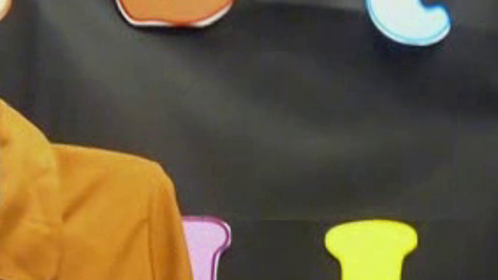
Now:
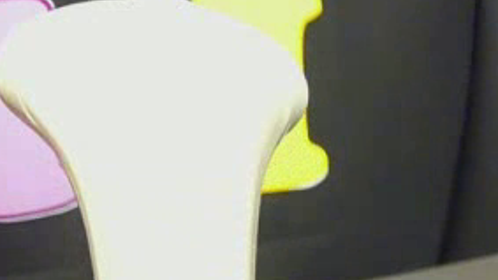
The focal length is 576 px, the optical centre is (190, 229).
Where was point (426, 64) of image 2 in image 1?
[488, 279]
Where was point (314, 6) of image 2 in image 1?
[412, 241]
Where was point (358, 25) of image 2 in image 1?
[441, 256]
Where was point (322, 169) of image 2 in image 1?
out of view
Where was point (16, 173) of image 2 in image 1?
out of view
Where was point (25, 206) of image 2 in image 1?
out of view
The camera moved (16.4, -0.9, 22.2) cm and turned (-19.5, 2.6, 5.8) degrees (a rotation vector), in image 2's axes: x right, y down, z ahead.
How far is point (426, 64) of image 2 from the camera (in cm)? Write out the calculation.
Same point in image 1: (488, 279)
Lens distortion: too large to triangulate
Estimated depth ≈ 74.5 cm
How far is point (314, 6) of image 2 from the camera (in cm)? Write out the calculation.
Same point in image 1: (412, 241)
Lens distortion: too large to triangulate
Estimated depth ≈ 67.3 cm
